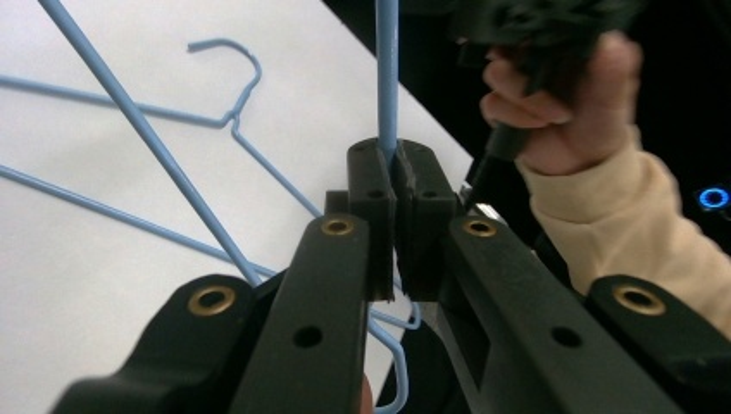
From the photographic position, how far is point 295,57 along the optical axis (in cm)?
38.1

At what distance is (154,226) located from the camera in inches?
8.63

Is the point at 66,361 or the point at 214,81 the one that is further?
the point at 214,81

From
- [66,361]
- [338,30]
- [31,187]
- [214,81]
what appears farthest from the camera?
[338,30]

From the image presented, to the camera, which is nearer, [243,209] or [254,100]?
[243,209]

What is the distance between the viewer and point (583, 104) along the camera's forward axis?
228mm

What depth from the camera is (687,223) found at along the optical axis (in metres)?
0.308

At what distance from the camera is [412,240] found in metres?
0.088

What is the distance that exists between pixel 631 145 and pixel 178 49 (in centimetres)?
34.7

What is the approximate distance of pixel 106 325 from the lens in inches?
7.30

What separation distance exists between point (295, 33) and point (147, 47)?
6.50 inches

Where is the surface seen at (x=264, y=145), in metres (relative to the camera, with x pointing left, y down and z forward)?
(0.080, -0.049, 0.302)

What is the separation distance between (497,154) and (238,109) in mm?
207

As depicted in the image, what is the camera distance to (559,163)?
10.63 inches

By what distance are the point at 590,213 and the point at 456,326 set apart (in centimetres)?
26.0

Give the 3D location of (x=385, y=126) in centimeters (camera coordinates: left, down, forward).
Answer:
(-0.7, -2.4, 11.5)

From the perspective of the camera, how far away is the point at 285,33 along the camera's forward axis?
38.9cm

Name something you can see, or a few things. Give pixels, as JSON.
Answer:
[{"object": "blue hanger", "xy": [388, 78]}]
